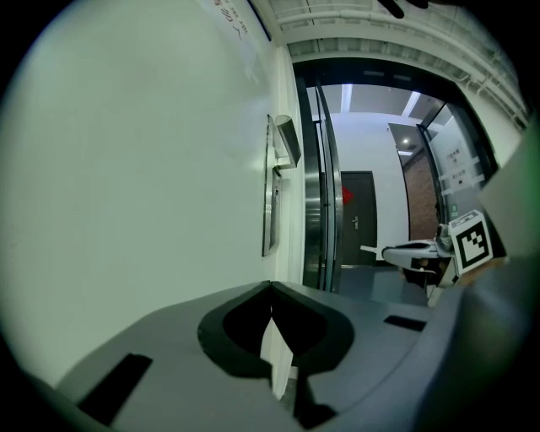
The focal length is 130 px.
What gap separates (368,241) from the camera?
2.364 metres

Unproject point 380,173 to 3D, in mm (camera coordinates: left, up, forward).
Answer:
(-2585, 1008, 2312)

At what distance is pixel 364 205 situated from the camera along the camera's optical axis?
242.0 cm

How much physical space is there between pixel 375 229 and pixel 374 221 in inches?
6.81

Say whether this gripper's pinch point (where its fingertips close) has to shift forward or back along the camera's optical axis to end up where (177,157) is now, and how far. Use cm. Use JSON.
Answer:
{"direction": "back", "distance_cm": 2.2}

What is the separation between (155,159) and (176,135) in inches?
1.20

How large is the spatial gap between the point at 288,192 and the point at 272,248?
14.7 centimetres

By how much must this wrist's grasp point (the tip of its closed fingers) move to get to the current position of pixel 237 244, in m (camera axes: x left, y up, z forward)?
(0.052, 0.016, 0.059)

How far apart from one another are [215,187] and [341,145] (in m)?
3.499

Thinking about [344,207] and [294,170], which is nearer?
[294,170]

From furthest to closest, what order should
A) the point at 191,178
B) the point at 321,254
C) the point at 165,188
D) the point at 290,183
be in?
the point at 321,254, the point at 290,183, the point at 191,178, the point at 165,188

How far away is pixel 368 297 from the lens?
1495mm

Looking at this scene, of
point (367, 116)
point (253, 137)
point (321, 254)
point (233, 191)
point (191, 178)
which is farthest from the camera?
point (367, 116)

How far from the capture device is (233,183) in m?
0.160

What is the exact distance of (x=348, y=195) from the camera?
254.4cm

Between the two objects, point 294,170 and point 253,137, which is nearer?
point 253,137

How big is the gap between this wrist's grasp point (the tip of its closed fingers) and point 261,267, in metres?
0.131

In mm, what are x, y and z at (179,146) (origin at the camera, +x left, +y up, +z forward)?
(77, 60, 87)

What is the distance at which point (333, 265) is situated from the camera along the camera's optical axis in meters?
0.541

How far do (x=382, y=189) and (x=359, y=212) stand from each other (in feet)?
2.676

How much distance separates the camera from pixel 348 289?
1781 mm

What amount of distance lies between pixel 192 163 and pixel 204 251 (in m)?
0.087

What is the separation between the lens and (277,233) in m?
0.285

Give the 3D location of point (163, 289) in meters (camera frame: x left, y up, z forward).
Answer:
(0.082, -0.057, 0.073)

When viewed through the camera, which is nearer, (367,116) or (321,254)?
(321,254)

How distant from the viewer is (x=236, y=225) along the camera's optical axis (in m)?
0.168

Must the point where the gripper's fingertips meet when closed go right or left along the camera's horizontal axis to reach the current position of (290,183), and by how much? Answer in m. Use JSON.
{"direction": "right", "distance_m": 0.048}
